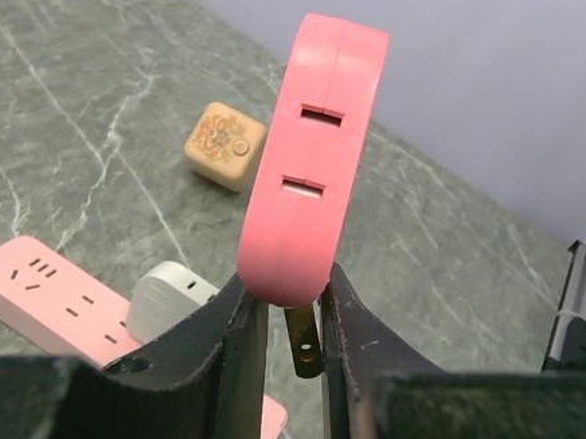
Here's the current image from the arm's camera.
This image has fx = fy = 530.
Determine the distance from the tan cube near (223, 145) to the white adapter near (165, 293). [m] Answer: 0.198
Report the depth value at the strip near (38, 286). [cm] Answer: 30.4
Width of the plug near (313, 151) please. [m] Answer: 0.016
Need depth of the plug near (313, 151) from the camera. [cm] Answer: 8.9
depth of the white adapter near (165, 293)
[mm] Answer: 273
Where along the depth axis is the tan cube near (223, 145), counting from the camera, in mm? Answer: 445
